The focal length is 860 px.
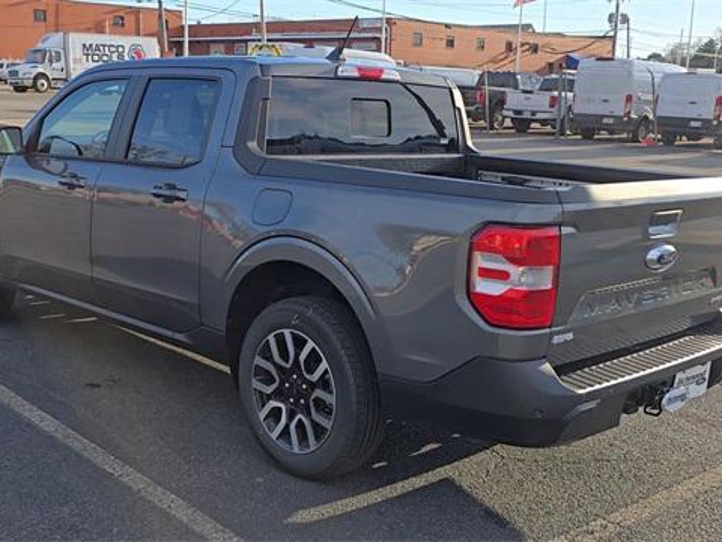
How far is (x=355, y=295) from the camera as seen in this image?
11.4ft

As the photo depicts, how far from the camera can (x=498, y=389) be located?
3105 millimetres

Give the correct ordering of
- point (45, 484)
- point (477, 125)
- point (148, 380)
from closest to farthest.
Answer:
point (45, 484) → point (148, 380) → point (477, 125)

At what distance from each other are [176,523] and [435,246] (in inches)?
58.0

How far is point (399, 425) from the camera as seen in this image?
4.41 meters

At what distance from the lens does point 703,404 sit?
487 cm

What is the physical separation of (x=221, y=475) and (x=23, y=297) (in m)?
3.46

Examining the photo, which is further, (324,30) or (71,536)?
(324,30)

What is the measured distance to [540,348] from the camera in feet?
10.3

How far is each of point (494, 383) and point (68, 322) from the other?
12.6 ft

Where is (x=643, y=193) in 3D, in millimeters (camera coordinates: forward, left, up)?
(3387, -1105, 303)

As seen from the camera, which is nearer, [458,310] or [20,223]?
[458,310]

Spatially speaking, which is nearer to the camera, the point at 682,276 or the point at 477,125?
the point at 682,276

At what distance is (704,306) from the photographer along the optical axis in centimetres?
391

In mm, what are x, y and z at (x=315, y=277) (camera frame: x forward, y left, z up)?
(3770, 202, -30)

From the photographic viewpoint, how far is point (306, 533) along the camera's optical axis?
131 inches

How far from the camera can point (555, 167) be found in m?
4.77

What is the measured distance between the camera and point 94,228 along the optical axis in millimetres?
4713

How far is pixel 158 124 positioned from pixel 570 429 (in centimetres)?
266

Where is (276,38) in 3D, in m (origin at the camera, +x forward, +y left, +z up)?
(66.39, 6.58, 17.98)

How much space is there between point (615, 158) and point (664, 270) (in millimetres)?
18792

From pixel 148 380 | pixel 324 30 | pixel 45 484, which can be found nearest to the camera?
pixel 45 484

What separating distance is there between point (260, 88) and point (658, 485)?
259 cm
